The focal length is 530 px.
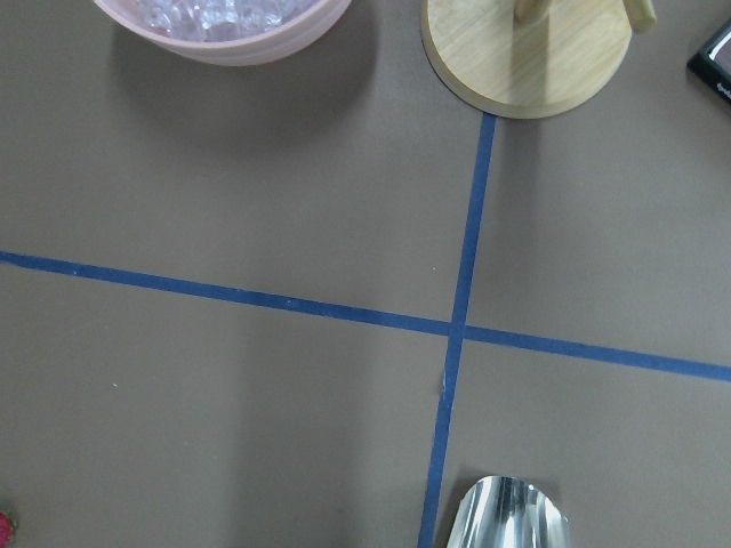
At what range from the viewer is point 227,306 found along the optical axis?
39.0 cm

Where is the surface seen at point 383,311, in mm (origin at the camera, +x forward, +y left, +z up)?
(383, -12, -28)

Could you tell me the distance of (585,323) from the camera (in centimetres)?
37.3

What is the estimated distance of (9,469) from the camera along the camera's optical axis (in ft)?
1.29

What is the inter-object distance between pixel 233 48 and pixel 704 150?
328mm

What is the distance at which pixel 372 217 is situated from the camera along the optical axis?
38.7cm

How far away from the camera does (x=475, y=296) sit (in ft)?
1.24

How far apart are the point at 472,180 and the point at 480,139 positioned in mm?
31

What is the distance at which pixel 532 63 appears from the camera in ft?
1.24

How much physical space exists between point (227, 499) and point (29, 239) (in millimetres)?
248

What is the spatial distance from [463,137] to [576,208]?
0.10 meters

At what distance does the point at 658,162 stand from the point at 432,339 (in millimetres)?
205

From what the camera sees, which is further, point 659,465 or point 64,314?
point 64,314

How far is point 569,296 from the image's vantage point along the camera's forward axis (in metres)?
0.38

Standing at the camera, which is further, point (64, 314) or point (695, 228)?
point (64, 314)

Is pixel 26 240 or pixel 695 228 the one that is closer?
pixel 695 228

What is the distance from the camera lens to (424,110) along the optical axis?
1.279 feet

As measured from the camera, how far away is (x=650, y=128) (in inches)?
14.89

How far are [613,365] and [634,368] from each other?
1.4 centimetres

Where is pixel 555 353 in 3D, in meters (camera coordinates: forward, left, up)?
(0.373, -0.133, -0.057)

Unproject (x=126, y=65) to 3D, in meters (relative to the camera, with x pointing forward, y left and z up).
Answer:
(0.407, 0.186, 0.160)
